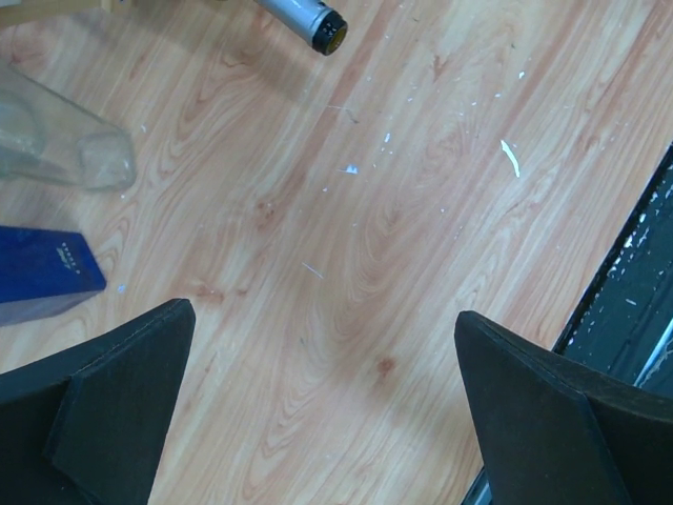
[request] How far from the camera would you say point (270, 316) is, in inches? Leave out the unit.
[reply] 16
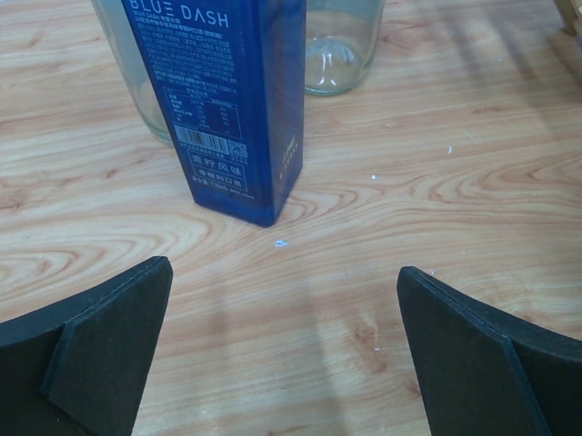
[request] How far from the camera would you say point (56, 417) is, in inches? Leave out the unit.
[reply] 3
